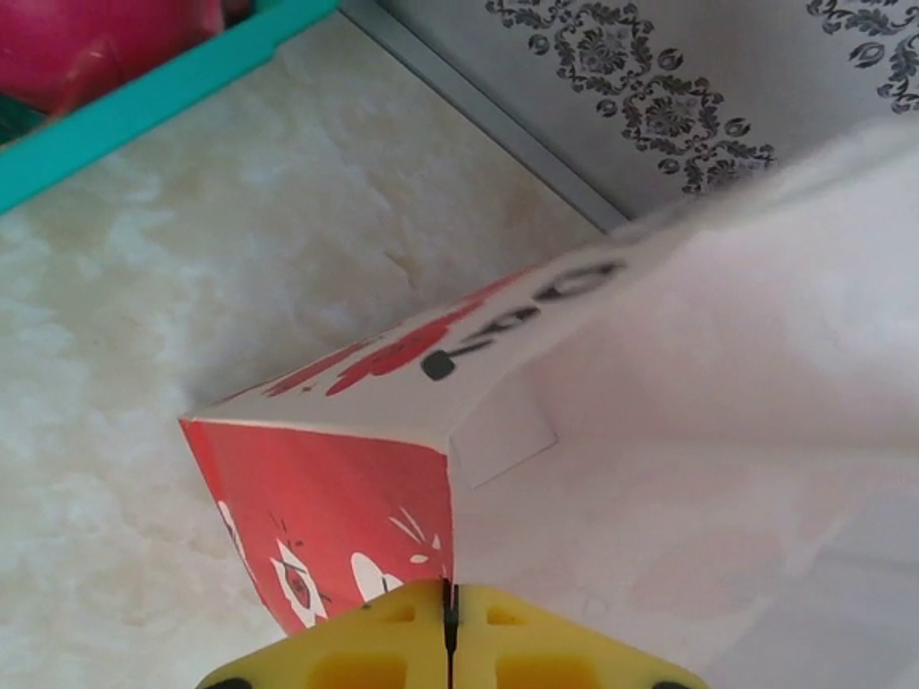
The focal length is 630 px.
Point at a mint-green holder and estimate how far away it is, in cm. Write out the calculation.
Pixel: (50, 155)
Edges: (124, 87), (148, 129)
Span in the image = √((148 - 124)² + (129 - 87)²) = 48 px
True span ≈ 1.7 cm
Depth = focal length · true span / span in the image = 630 · 1.7 / 48 = 22.3 cm
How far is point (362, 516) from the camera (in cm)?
11.8
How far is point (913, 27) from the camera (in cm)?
29.0
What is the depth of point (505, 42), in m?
0.40
